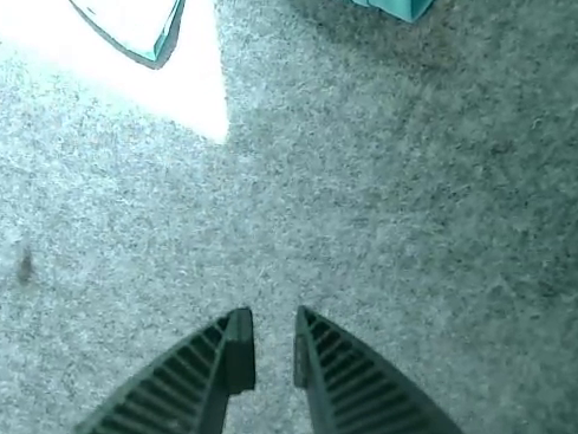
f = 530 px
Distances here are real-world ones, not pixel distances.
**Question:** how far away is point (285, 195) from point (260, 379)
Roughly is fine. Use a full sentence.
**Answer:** Point (285, 195) lies at a distance from point (260, 379) of about 0.09 m.

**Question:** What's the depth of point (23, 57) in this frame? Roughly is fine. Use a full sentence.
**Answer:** Measured from the camera, point (23, 57) is 0.25 m away.

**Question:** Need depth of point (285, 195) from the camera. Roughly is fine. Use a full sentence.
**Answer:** The range from the camera to point (285, 195) is 0.24 m.

